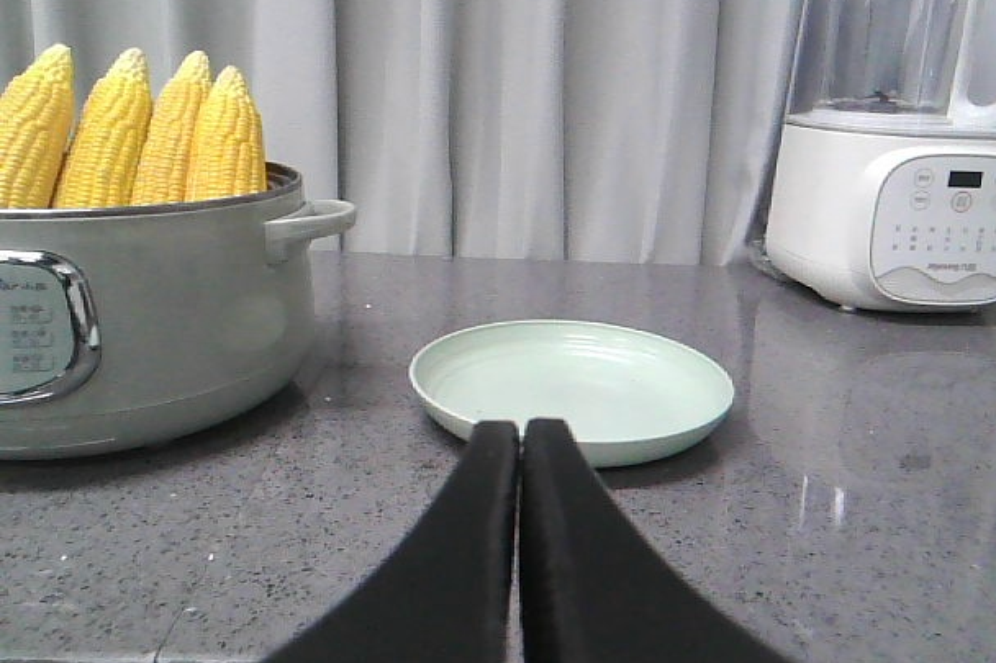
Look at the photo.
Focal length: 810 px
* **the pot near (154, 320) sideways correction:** Left 0.176 m
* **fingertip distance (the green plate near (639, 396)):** 0.409 m
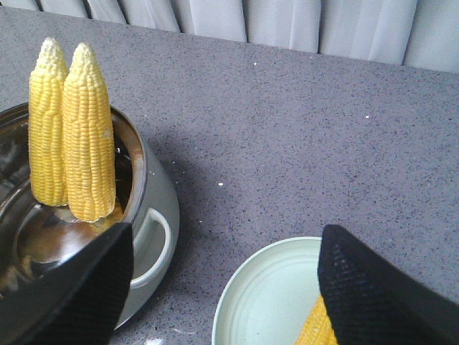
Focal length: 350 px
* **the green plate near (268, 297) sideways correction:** Right 0.044 m
